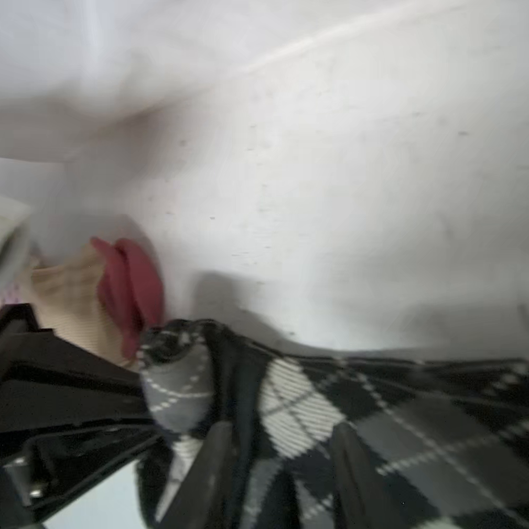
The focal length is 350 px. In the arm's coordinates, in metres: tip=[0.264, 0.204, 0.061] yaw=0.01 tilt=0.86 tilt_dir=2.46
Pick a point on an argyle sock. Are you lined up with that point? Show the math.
Argyle sock: pixel (459, 420)
Going straight down, the gripper lands at: (345, 397)
Gap right in the picture ~ 0.035 m
Gap up in the picture ~ 0.003 m
Picture right, in the arm's axes = (cos(yaw), sin(yaw)) = (cos(0.01), sin(0.01)) = (1.000, 0.010)
Picture up, in the arm's axes = (-sin(yaw), cos(yaw)) = (-0.010, 1.000)
Move = gap right * picture right + gap up * picture up = 0.035 * (1.000, 0.010) + 0.003 * (-0.010, 1.000) = (0.035, 0.003) m
Goal = tip + move = (0.264, 0.204) + (0.035, 0.003) = (0.299, 0.207) m
Length of the move = sqrt(0.035**2 + 0.003**2) = 0.035 m
Lined up (within 0.02 m)? 0.035 >= 0.02, so no
